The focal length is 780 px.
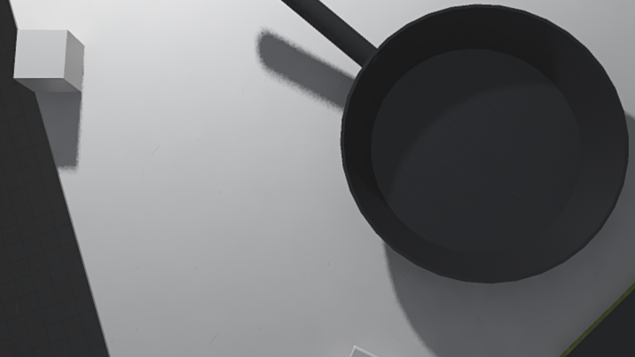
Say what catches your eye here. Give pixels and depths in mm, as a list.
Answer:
- pan (472, 134): 697 mm
- cube (49, 60): 682 mm

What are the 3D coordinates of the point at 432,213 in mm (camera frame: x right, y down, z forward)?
(101, 30, 687)

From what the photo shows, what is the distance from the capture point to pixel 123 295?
2.273ft

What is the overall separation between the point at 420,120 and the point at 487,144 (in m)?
0.063

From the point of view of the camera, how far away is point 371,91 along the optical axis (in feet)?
2.252

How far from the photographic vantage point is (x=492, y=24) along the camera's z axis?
2.247 ft

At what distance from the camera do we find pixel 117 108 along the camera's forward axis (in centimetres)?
72.0

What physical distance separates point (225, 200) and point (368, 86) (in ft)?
0.538

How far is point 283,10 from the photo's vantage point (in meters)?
0.727

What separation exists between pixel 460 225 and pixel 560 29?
18.9 centimetres

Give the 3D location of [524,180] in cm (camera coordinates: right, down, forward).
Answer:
(18.3, 0.2, 68.8)

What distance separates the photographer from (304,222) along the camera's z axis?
695 millimetres

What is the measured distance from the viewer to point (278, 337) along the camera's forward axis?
0.681m

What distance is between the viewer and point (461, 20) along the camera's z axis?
683 millimetres

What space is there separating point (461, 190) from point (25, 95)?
4.139 feet

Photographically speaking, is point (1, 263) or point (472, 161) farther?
point (1, 263)

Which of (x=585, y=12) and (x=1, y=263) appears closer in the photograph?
(x=585, y=12)
